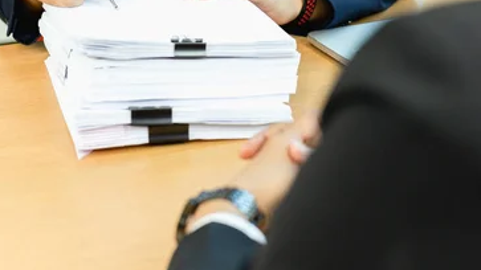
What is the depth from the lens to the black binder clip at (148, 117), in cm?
208.6
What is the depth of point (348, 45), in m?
2.436
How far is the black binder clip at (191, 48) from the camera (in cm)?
209.5
